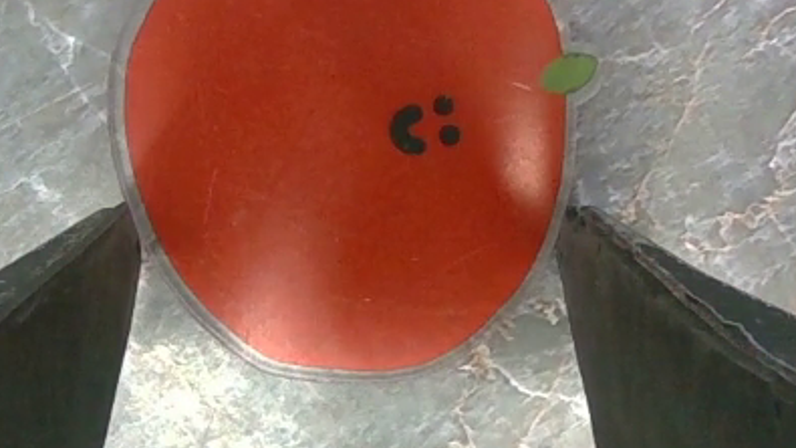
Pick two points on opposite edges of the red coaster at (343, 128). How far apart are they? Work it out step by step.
Real span ≈ 7.4 cm
Edges: (124, 117), (565, 142)
Span in pixels = √((565 - 124)² + (142 - 117)²) = 442 px
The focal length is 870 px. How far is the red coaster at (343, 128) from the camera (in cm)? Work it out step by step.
Distance = focal length × real span / span in pixels = 870 × 7.4 / 442 = 14.6 cm
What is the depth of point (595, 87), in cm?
14.9
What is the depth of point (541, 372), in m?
0.159
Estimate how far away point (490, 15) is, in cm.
14.1
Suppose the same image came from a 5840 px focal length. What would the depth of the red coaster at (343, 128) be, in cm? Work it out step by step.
Distance = focal length × real span / span in pixels = 5840 × 7.4 / 442 = 97.8 cm
